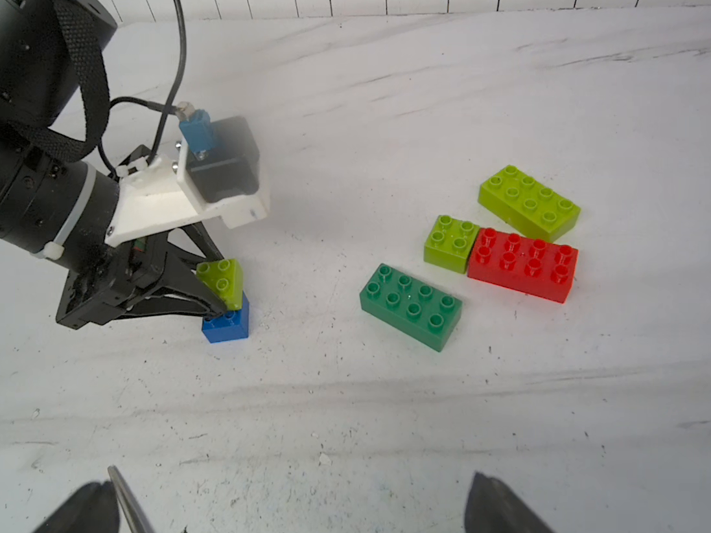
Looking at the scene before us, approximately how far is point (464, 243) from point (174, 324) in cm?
23.7

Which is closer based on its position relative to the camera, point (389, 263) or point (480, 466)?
point (480, 466)

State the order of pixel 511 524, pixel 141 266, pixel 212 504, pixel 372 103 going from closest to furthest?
pixel 511 524 < pixel 141 266 < pixel 212 504 < pixel 372 103

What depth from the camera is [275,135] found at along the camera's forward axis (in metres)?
0.47

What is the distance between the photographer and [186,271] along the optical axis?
0.27 meters

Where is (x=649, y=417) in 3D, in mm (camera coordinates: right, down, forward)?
(165, 80, 282)

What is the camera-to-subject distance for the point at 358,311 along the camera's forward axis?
33.7 centimetres

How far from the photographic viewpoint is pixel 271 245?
0.38m

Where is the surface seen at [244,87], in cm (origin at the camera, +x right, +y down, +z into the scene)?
(-14.4, -21.2, 53.2)

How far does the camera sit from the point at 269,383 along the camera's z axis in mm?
309

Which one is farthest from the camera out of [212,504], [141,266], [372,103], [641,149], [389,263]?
[372,103]

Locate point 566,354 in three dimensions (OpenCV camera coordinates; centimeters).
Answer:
(13.2, 5.3, 30.7)

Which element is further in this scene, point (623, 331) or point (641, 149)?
point (641, 149)

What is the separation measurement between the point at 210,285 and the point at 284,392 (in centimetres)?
9.0

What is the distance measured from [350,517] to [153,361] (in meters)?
0.18

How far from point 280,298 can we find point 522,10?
1.439 feet

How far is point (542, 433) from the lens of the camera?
280 mm

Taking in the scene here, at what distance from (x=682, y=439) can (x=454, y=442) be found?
120 millimetres

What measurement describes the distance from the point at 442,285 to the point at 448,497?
0.452 feet

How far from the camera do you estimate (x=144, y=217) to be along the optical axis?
0.23 metres

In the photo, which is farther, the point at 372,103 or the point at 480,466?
the point at 372,103

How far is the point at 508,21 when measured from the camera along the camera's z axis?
53.3 centimetres

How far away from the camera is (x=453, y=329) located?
0.32m
